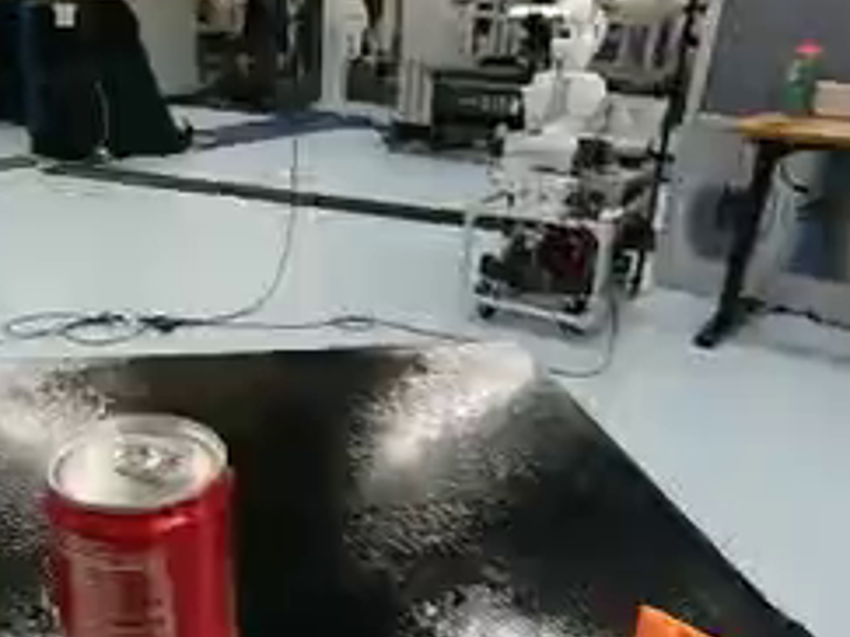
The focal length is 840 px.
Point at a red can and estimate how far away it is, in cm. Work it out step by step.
Position in the image: (145, 600)
Endpoints: (52, 590), (230, 586)
Size in pixels = √((230 − 52)² + (590 − 586)²) = 178 px
True size ≈ 5.5 cm
Distance from the camera = focal length × true size ÷ size in pixels = 840 × 5.5 ÷ 178 = 26.0 cm
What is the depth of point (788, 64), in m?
2.890
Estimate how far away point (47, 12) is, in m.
5.956
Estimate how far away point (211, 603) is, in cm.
26.9
